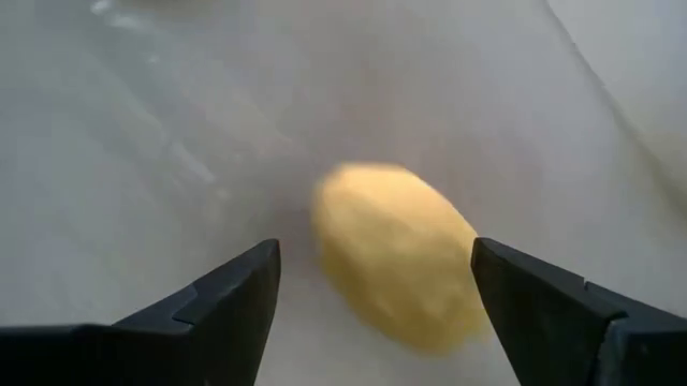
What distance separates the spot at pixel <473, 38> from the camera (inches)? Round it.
Roughly 6 in.
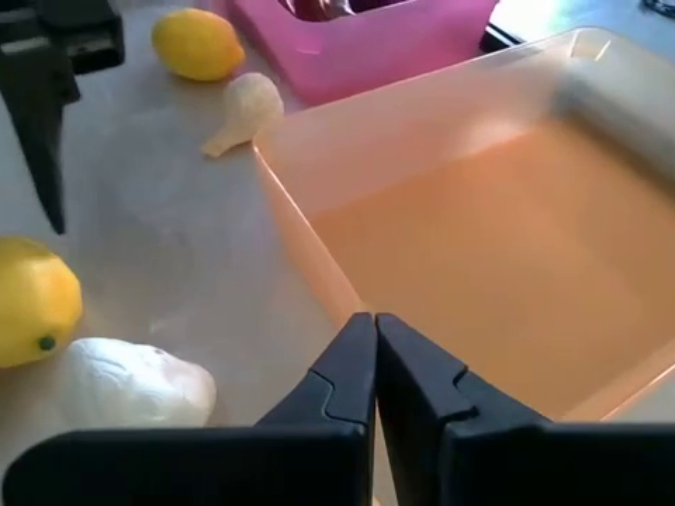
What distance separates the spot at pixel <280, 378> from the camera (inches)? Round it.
Roughly 9 in.
